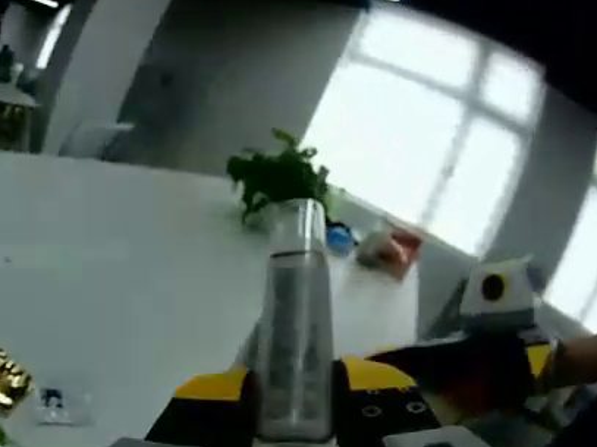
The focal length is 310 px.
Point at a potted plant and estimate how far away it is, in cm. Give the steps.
Location: (272, 178)
Endpoints: (235, 184), (314, 166)
Span in pixels = sqrt((314 - 235)^2 + (184 - 166)^2) = 81 px
True span ≈ 28.0 cm
Distance from the camera = focal length * true span / span in pixels = 310 * 28.0 / 81 = 107.2 cm
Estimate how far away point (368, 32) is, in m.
2.327
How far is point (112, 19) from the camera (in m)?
2.053
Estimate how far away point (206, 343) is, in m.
0.424
